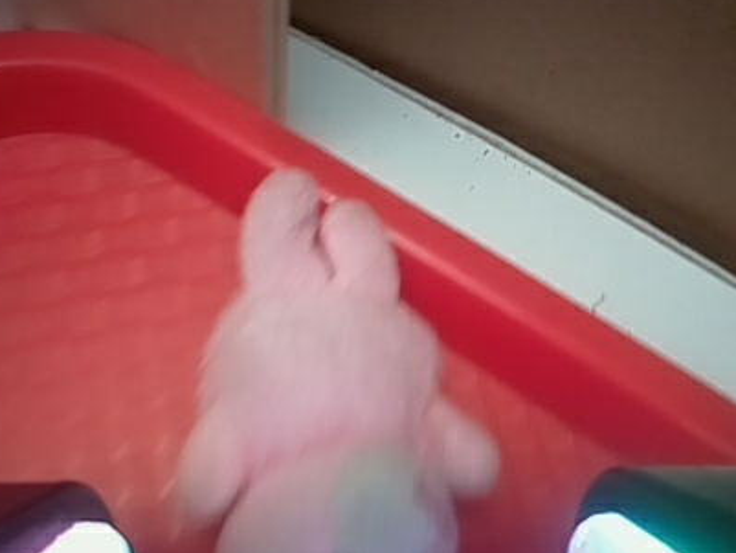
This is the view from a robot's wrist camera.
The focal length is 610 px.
Range to the point at [127, 272] (m)?
=> Approximately 0.13 metres.
Is the point at [204, 98] more than 0.054 metres from where the picture was taken? (yes/no)
=> Yes.
Is the point at [336, 373] or is the point at [329, 50] the farther one from the camera?
=> The point at [329, 50].
What depth does the camera see the point at [298, 149] at (m)?
=> Approximately 0.13 metres.
What distance is the point at [103, 215] from the camera at (m)?
=> Approximately 0.13 metres.
What's the z-distance of the point at [224, 221] from the camera (m)?
=> Approximately 0.13 metres.
